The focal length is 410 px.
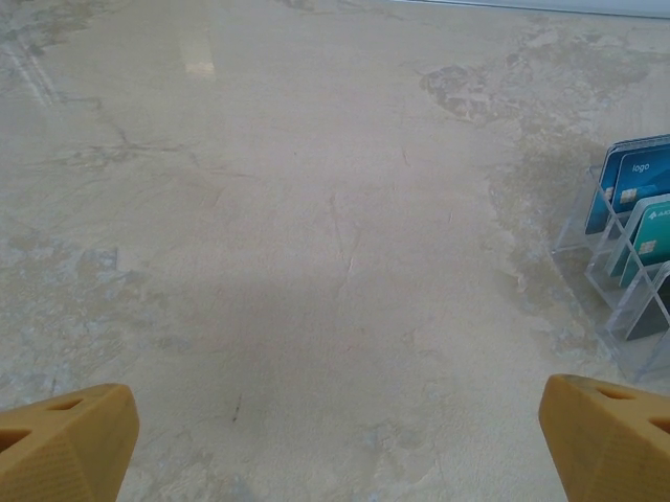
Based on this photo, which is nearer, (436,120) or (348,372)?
(348,372)

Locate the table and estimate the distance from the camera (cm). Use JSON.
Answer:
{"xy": [314, 210], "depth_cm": 29.5}

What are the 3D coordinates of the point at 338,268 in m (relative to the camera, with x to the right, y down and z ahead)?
(0.005, 0.013, 0.270)

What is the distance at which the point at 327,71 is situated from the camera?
0.384m

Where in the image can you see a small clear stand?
(617, 303)

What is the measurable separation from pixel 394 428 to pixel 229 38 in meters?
0.383

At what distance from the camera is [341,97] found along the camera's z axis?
1.196 ft

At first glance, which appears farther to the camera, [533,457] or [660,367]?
[660,367]

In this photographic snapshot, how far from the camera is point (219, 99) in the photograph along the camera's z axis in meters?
0.353

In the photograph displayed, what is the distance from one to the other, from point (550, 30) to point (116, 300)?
19.91 inches

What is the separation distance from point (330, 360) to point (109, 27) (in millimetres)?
396

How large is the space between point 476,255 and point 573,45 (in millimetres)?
315

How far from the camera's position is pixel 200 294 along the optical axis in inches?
10.02

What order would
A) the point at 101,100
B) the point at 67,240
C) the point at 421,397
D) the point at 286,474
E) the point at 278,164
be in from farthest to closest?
the point at 101,100 → the point at 278,164 → the point at 67,240 → the point at 421,397 → the point at 286,474

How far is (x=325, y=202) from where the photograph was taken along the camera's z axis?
299mm

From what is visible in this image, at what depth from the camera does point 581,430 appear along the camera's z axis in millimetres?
80

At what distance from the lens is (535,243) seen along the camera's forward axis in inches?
11.49

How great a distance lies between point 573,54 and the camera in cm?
42.7

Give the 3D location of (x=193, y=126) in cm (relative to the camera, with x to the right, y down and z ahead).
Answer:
(-11.3, -10.1, 33.4)
